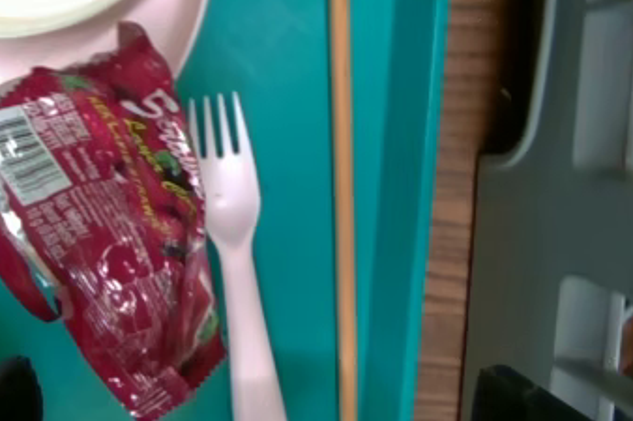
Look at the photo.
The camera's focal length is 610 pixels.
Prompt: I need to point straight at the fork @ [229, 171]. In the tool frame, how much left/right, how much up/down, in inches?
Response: You'd move 0.4 in to the left and 1.0 in down.

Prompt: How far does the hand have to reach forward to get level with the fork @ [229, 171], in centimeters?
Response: About 13.3 cm along the axis.

